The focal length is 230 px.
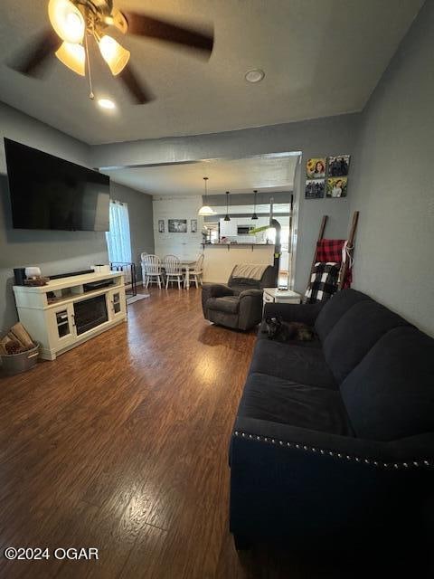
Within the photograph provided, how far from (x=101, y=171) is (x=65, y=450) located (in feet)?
12.2

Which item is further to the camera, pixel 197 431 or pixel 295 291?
pixel 295 291

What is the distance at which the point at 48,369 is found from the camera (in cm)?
217

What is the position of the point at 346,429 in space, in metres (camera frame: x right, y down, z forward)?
(0.58, 0.62, 1.02)

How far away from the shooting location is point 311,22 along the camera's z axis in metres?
1.37

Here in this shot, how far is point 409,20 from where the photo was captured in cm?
136

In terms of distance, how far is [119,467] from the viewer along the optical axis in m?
1.24

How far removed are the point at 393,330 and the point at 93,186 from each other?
3493 mm

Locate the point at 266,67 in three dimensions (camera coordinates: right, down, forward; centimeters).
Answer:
(37, -168, 174)

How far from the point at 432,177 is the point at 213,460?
6.10ft

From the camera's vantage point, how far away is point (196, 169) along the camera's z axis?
4.22 metres

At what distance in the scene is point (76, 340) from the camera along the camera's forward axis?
8.52 ft

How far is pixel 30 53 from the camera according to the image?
1.40 meters

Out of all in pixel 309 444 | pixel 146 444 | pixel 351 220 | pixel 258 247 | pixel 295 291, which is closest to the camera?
pixel 309 444

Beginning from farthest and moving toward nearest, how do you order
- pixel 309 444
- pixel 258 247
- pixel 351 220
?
pixel 258 247
pixel 351 220
pixel 309 444

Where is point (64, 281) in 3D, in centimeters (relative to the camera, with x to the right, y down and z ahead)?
(-169, -9, 254)

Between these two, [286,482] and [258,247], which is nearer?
[286,482]

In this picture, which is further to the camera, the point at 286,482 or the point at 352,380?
the point at 352,380

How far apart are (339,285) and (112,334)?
9.20 ft

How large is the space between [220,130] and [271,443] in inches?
125

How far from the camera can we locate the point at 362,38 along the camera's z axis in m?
1.49

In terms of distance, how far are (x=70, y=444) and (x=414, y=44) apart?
10.2 feet

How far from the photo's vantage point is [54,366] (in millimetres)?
2217
